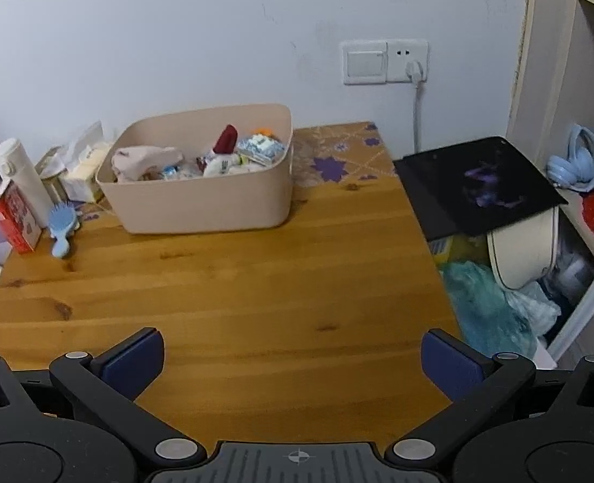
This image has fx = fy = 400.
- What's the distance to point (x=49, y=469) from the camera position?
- Approx. 4.6 centimeters.
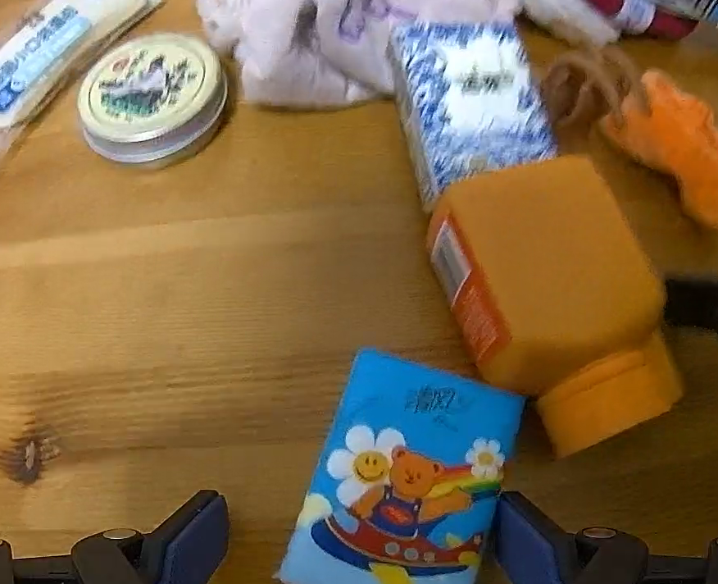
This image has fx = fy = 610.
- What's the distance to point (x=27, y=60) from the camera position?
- Approx. 20.5 centimeters.
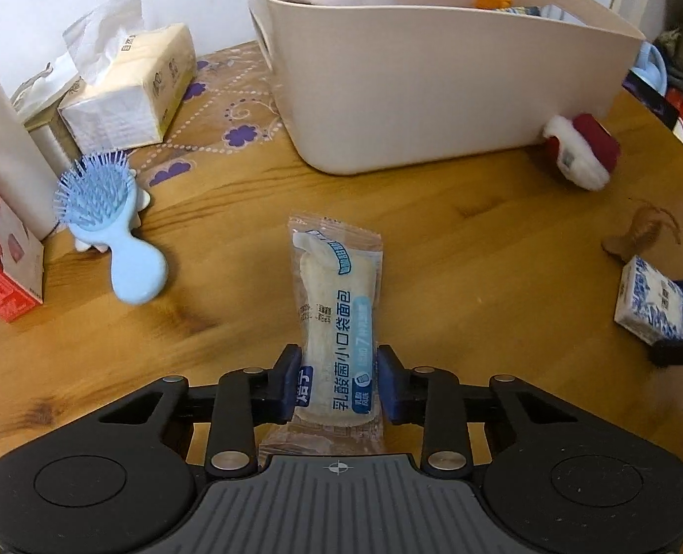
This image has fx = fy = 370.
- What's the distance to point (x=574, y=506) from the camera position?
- Approx. 4.3 centimeters.
